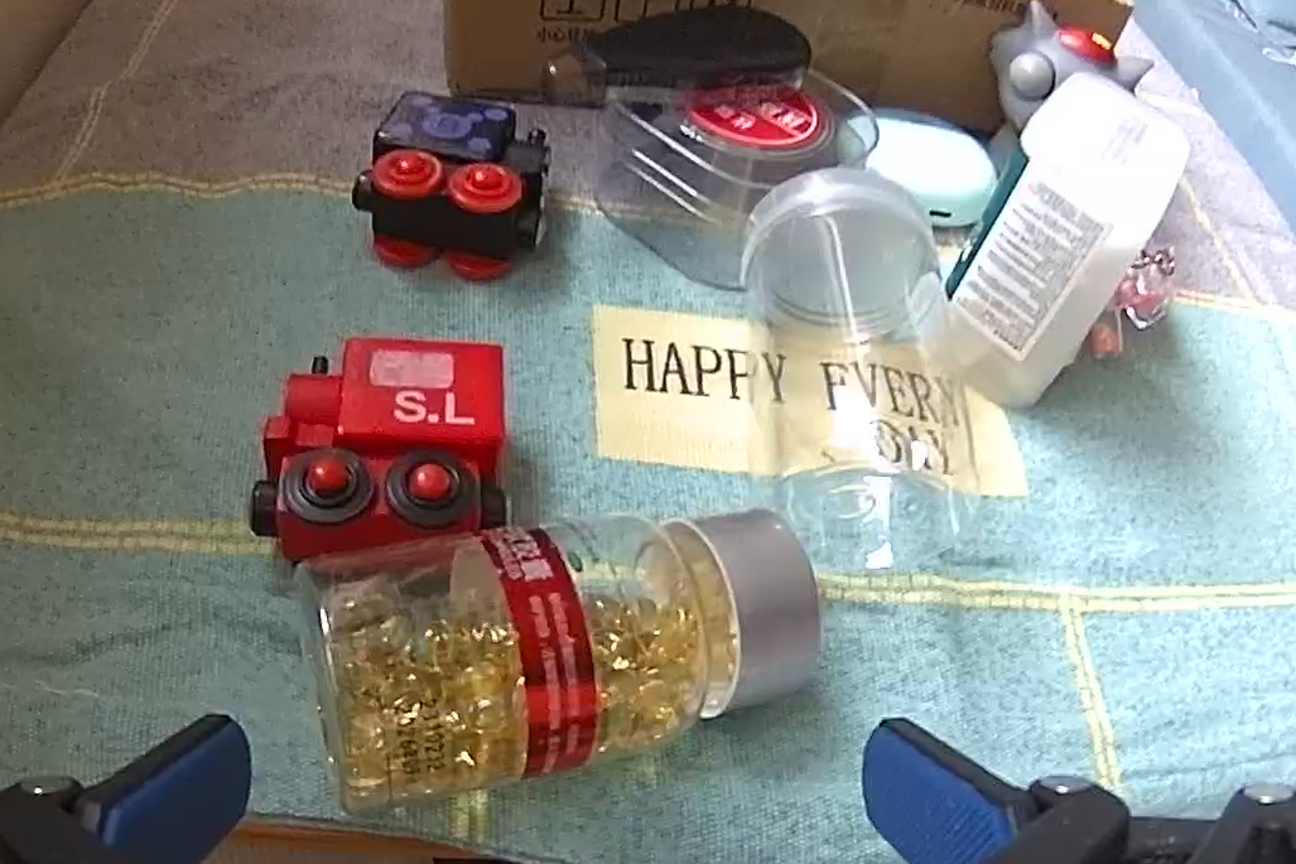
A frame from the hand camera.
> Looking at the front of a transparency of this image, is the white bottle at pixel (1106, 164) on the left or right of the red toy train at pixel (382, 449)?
right
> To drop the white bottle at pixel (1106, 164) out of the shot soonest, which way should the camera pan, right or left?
left
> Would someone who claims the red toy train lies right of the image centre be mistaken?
yes
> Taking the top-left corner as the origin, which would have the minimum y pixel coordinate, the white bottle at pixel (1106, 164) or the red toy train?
the white bottle
